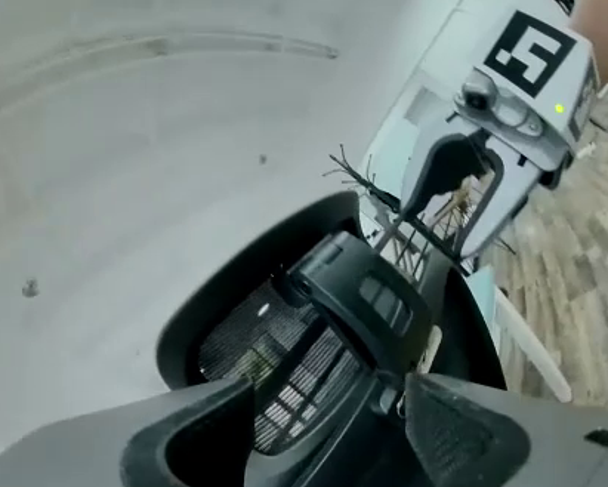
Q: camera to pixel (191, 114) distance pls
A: The depth is 2.896 m.
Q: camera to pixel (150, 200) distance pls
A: The depth is 3.250 m.
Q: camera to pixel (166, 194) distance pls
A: The depth is 3.466 m.
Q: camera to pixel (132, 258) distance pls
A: The depth is 3.531 m.
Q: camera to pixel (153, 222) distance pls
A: The depth is 3.557 m.
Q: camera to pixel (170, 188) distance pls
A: The depth is 3.472 m.
